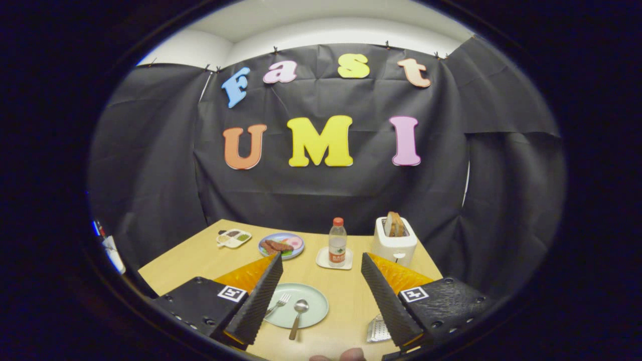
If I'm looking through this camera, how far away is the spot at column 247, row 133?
It's 83.8 centimeters away.
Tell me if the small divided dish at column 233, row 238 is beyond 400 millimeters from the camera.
yep
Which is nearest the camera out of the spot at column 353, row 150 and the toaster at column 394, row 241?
The toaster at column 394, row 241 is nearer.
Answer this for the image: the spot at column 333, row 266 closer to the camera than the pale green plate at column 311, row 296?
nope
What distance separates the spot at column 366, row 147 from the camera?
The camera is 77.8 centimeters from the spot at column 366, row 147.
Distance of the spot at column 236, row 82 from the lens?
About 78.5 centimeters.
